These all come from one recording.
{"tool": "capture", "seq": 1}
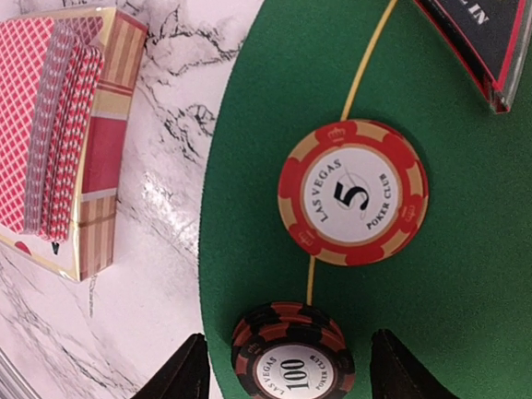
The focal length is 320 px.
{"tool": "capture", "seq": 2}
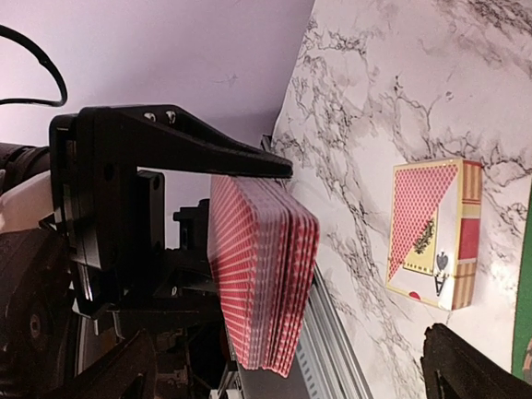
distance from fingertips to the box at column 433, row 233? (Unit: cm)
12.6
